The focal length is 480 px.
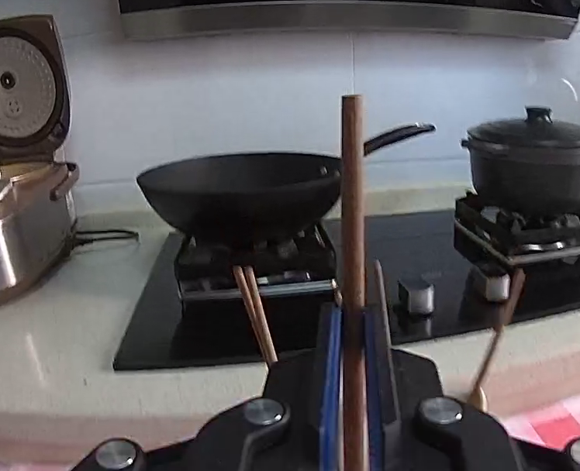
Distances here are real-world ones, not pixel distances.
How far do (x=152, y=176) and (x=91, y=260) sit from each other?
0.219 meters

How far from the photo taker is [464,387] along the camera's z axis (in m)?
0.426

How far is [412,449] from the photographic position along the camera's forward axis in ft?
0.251

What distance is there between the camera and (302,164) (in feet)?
2.560

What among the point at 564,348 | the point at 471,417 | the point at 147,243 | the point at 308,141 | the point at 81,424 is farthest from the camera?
the point at 308,141

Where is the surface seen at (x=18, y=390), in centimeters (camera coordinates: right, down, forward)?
(-29.6, 16.9, 43.7)

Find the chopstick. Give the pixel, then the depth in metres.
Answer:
(353, 235), 0.133 metres

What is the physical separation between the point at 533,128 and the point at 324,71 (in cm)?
43.1

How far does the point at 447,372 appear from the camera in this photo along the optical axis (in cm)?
44.1

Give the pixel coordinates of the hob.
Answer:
(434, 287)

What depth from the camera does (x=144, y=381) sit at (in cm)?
46.1

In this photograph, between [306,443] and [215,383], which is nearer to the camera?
[306,443]

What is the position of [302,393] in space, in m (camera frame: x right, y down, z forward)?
(0.002, 0.032, 0.092)

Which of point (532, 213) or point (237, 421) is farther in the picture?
point (532, 213)

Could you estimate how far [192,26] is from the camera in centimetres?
77.6

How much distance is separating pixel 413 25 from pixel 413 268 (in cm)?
46.3

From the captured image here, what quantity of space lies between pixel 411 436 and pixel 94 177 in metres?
0.970

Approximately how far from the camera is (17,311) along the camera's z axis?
612 mm

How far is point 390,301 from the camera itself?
58.4 cm
